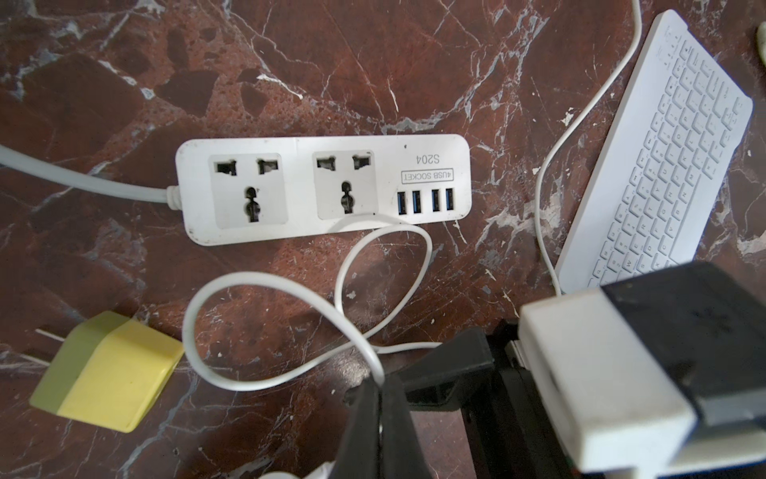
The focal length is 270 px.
Q: I'm trying to figure out the layout here. Is the white power strip on the left or the right of the yellow adapter in the photo?
A: right
Q: Toward the white power strip, does the yellow adapter need to move up or down in the image?
A: up
